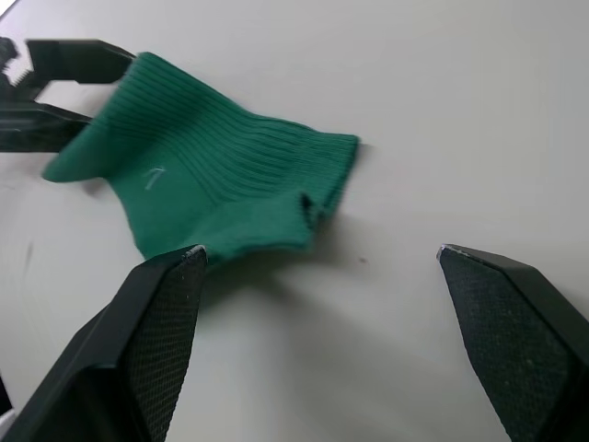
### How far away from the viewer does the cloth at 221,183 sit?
About 0.154 metres.

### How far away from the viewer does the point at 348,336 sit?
About 0.104 metres.

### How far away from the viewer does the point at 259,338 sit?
About 0.112 metres.

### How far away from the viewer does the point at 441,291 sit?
About 0.098 metres.

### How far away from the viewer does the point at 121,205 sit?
About 0.178 metres.

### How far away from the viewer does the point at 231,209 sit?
About 0.145 metres.

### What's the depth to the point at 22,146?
About 0.205 metres.

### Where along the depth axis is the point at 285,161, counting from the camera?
About 0.142 metres.

